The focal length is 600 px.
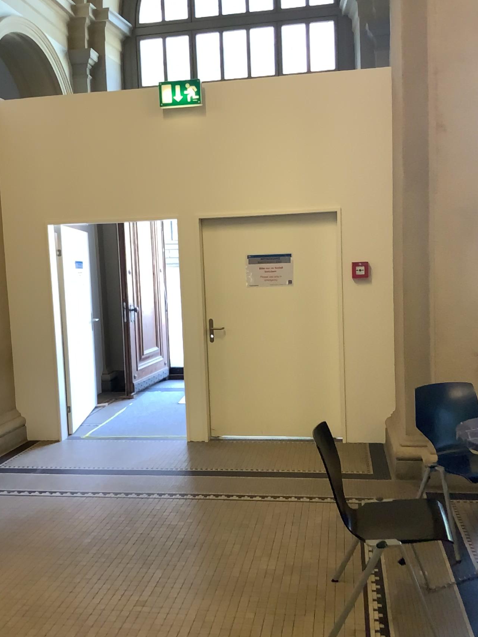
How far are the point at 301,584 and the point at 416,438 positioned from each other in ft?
5.47

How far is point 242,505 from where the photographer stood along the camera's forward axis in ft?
12.8

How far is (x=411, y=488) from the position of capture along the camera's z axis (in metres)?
3.97

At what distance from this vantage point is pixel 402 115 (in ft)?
13.7

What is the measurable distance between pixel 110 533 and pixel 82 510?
16.7 inches

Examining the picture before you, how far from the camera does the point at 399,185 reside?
428 centimetres

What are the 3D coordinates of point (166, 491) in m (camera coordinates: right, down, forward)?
(-0.50, 1.21, 4.19)

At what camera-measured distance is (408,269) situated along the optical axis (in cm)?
421

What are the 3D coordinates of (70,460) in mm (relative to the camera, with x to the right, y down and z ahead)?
(-1354, 1147, 4864)

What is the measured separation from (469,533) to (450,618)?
843 mm

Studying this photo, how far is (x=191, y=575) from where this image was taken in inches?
120

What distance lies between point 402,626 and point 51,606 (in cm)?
159

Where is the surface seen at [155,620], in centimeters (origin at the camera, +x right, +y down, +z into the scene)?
(-37, 134, 266)

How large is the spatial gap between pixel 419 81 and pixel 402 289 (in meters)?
1.41

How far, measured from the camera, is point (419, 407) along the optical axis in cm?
395

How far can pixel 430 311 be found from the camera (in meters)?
4.15

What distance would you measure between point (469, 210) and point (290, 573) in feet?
8.28

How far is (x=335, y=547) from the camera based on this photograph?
10.8ft

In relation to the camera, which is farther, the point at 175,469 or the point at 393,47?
the point at 175,469
